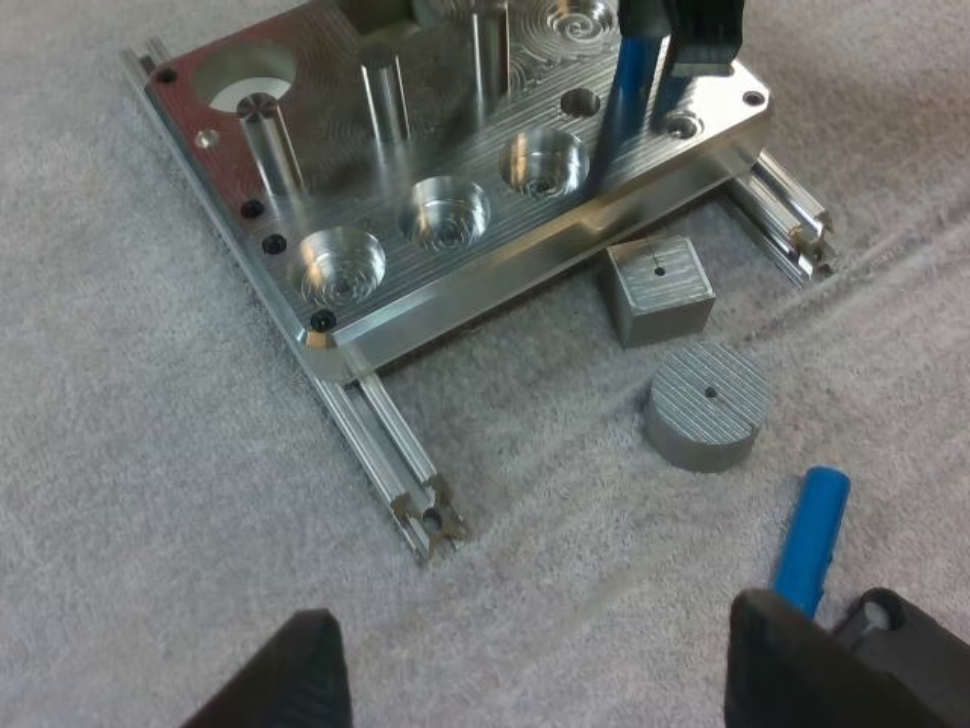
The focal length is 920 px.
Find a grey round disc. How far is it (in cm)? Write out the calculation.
Position in the image: (704, 402)
Edges: (676, 464), (733, 349)
Size in the image = sqrt((733 - 676)^2 + (464 - 349)^2) = 128 px
Real size: about 5.5 cm
Distance = focal length * real size / size in the image = 920 * 5.5 / 128 = 39.5 cm
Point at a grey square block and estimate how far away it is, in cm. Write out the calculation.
Position in the image: (658, 290)
Edges: (644, 238), (670, 339)
Size in the image = sqrt((670 - 644)^2 + (339 - 238)^2) = 104 px
Real size: about 4.8 cm
Distance = focal length * real size / size in the image = 920 * 4.8 / 104 = 42.5 cm
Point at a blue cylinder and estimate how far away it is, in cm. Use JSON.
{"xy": [637, 93], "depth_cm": 42.9}
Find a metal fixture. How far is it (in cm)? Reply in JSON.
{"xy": [456, 228], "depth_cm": 40.2}
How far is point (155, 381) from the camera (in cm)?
42.6
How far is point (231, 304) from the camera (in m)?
0.446
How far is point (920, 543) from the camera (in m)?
0.383
